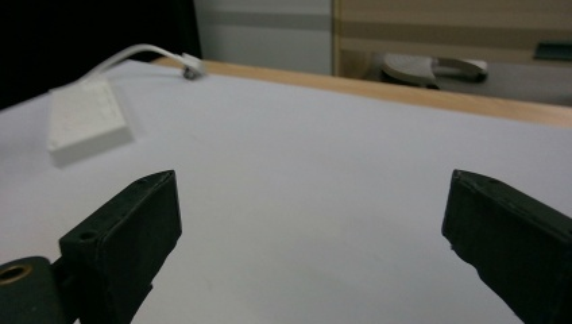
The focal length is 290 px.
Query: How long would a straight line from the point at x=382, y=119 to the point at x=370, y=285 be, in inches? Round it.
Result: Approximately 9in.
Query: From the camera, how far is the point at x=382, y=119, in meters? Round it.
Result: About 0.35m from the camera.
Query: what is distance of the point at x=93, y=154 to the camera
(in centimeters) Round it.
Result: Estimated at 35cm.
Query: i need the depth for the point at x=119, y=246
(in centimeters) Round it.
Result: Roughly 6cm from the viewpoint.
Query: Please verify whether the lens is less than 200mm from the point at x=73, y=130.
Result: Nope
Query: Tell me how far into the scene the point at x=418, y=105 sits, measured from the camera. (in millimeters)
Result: 372mm or so.
